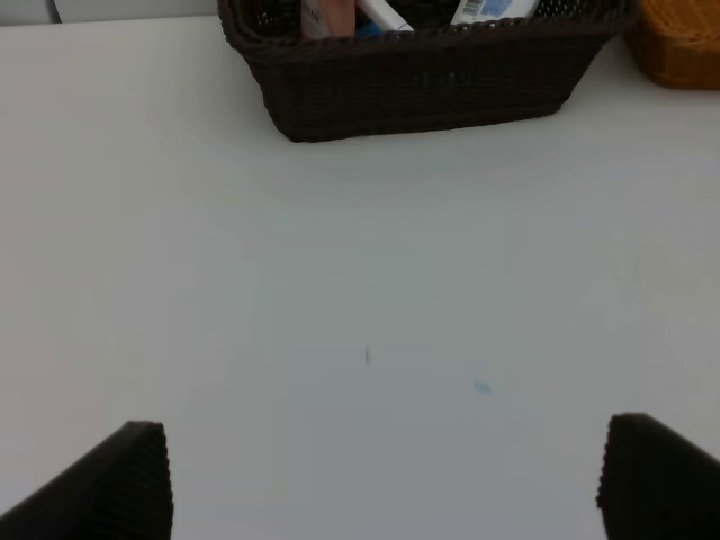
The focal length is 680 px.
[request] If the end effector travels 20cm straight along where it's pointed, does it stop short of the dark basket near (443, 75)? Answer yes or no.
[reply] yes
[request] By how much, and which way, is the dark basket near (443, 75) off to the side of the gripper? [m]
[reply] Relative to the jaws, the side-to-side position of the dark basket near (443, 75) is 0.051m right.
